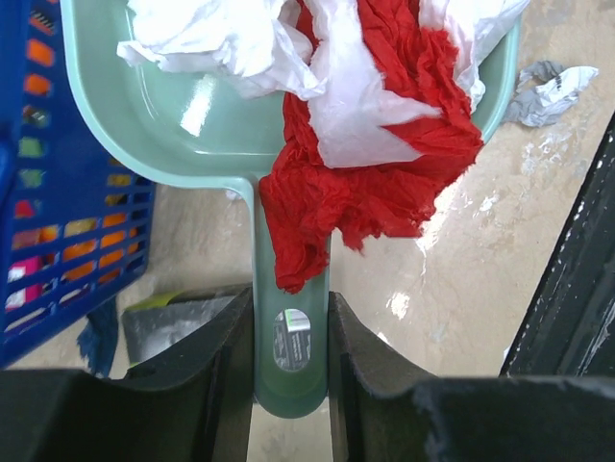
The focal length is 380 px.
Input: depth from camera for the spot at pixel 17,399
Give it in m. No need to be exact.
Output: Roughly 0.03 meters.
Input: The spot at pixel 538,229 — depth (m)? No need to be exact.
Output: Roughly 0.35 meters.
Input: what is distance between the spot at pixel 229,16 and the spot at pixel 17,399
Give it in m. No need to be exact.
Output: Roughly 0.09 meters.
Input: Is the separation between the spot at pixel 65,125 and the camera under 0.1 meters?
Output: No.
